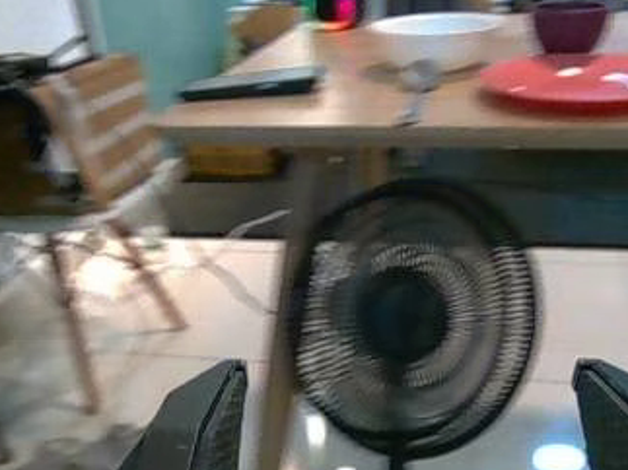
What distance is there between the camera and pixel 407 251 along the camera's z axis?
85.2 cm

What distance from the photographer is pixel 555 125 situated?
0.70 m

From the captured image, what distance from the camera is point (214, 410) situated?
9.3 cm

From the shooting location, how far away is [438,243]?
33.84 inches

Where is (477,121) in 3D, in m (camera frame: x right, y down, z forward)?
(0.145, -0.100, 0.707)

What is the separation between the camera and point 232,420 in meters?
0.10

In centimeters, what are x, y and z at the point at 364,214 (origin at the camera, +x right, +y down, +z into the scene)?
(5.4, -2.1, 84.3)

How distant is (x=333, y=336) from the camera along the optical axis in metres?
0.83

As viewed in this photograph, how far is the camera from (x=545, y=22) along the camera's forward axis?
2.786 ft

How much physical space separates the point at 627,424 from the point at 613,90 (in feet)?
2.27

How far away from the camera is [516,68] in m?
0.81

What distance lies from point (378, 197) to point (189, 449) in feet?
2.52

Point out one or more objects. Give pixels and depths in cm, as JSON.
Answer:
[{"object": "purple cup", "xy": [570, 28], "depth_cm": 84.2}, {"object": "white bowl", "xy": [438, 39], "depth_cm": 84.6}, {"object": "wooden chair", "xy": [102, 136], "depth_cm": 138.5}]
